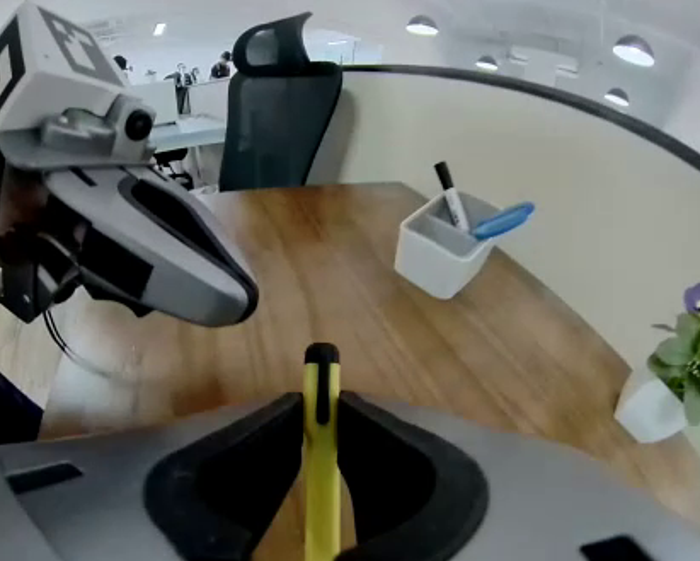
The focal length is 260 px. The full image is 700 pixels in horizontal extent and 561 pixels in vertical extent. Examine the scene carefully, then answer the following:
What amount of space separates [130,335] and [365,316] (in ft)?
0.765

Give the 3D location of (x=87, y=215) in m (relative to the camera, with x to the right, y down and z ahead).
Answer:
(-0.095, -0.022, 0.064)

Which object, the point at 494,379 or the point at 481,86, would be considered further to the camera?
the point at 481,86

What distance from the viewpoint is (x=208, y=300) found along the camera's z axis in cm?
9.7

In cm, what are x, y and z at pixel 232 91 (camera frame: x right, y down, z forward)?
(-41.2, -68.2, 72.6)

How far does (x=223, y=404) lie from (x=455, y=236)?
29.6cm

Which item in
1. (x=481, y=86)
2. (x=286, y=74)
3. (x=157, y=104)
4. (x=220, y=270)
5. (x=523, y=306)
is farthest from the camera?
(x=157, y=104)

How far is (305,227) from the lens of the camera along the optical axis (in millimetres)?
387

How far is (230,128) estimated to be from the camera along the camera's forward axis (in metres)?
0.777

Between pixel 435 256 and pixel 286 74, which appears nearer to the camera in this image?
pixel 435 256

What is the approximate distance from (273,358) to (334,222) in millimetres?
260

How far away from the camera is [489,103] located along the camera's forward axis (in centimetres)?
40.0

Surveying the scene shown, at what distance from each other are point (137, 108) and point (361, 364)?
238mm

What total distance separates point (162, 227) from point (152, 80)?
5.952 ft

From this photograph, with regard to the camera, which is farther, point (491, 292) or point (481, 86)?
point (481, 86)

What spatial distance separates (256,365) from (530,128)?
0.552 meters

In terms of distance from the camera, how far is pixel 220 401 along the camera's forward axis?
0.170 meters

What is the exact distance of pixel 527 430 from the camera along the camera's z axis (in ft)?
0.588

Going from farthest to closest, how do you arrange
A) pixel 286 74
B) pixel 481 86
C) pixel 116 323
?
pixel 286 74
pixel 481 86
pixel 116 323

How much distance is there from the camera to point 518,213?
24.6 centimetres

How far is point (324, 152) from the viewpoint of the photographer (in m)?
0.782

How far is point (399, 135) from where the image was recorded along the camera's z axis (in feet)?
1.861

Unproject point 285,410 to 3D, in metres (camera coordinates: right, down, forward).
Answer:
(-0.025, 0.052, 0.094)
